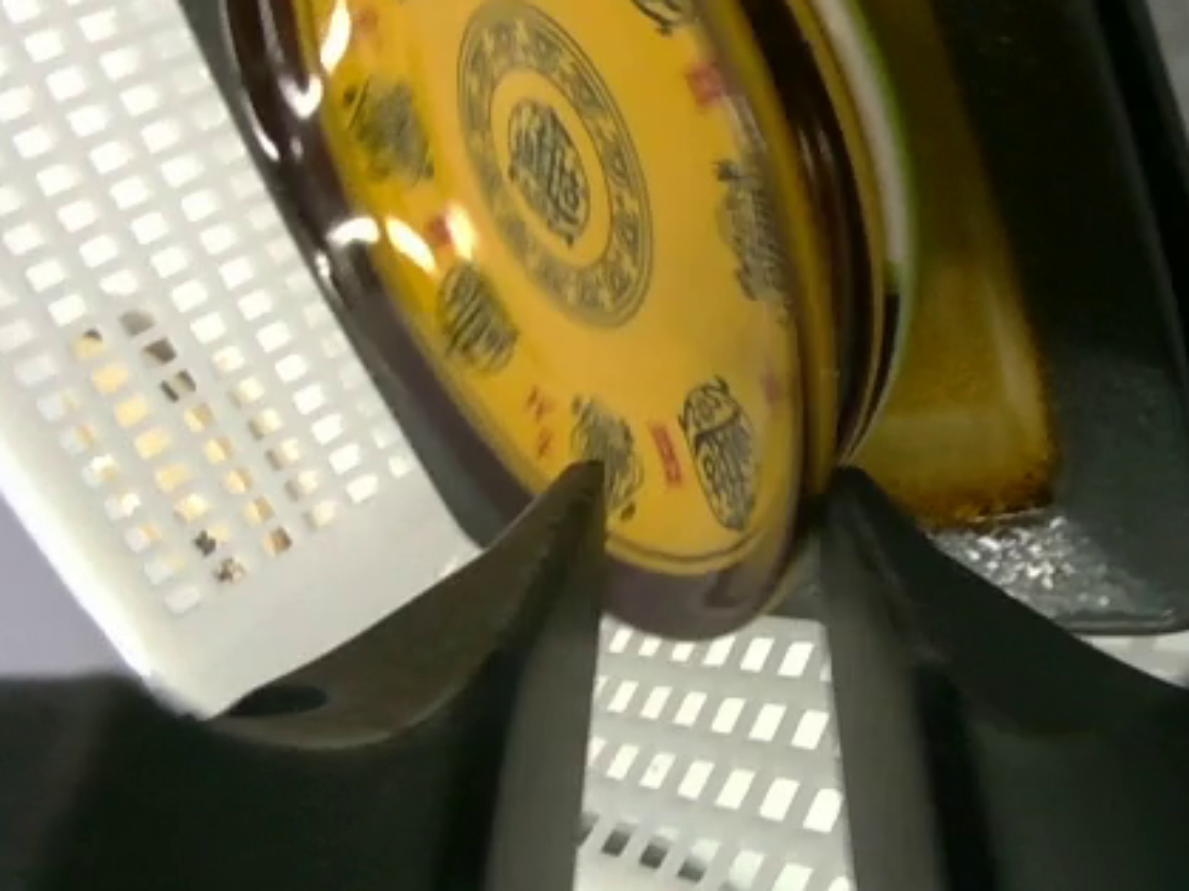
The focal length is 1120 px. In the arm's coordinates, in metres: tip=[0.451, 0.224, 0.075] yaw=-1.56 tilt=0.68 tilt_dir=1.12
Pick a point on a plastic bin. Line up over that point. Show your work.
Plastic bin: pixel (55, 202)
Spot straight below the gripper: (756, 448)
Offset right in the image ~ -0.218 m
Offset up in the image ~ -0.025 m, ignoring height (the point only appears above the landing spot because of the viewpoint)
Image right, in the arm's axes = (cos(yaw), sin(yaw)) = (cos(-1.56), sin(-1.56)) = (0.011, -1.000)
Image up, in the arm's axes = (-sin(yaw), cos(yaw)) = (1.000, 0.011)
Move = offset right * image right + offset up * image up = -0.218 * (0.011, -1.000) + (-0.025) * (1.000, 0.011) = (-0.027, 0.218) m
Target = tip + move = (0.451, 0.224) + (-0.027, 0.218) = (0.424, 0.442) m
Distance to move = sqrt((-0.027)**2 + 0.218**2) = 0.220 m
Already lined up (within 0.02 m)? 0.220 >= 0.02, so no
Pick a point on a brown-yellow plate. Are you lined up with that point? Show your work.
Brown-yellow plate: pixel (540, 143)
Spot straight below the gripper: (756, 448)
Offset right in the image ~ -0.050 m
Offset up in the image ~ 0.030 m
Image right, in the arm's axes = (cos(yaw), sin(yaw)) = (cos(-1.56), sin(-1.56)) = (0.011, -1.000)
Image up, in the arm's axes = (-sin(yaw), cos(yaw)) = (1.000, 0.011)
Move = offset right * image right + offset up * image up = -0.050 * (0.011, -1.000) + 0.030 * (1.000, 0.011) = (0.029, 0.050) m
Target = tip + move = (0.451, 0.224) + (0.029, 0.050) = (0.480, 0.274) m
Distance to move = sqrt(0.029**2 + 0.050**2) = 0.058 m
Lined up (within 0.02 m)? 0.058 >= 0.02, so no
